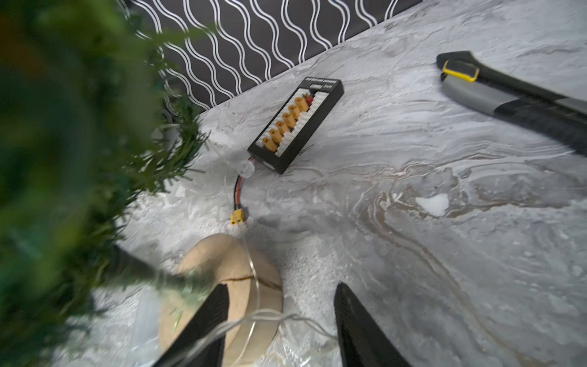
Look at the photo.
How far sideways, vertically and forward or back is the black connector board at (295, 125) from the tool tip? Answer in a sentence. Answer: The three-part move needed to put the fingertips on the black connector board is 12 millimetres right, 26 millimetres up and 215 millimetres forward.
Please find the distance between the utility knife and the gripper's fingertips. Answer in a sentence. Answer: The Euclidean distance from the gripper fingertips to the utility knife is 221 millimetres.
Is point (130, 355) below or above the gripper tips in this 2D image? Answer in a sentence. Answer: Point (130, 355) appears below the gripper tips in the 2D image.
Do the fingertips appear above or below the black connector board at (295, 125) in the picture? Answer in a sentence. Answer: In the picture, the fingertips are below the black connector board at (295, 125).
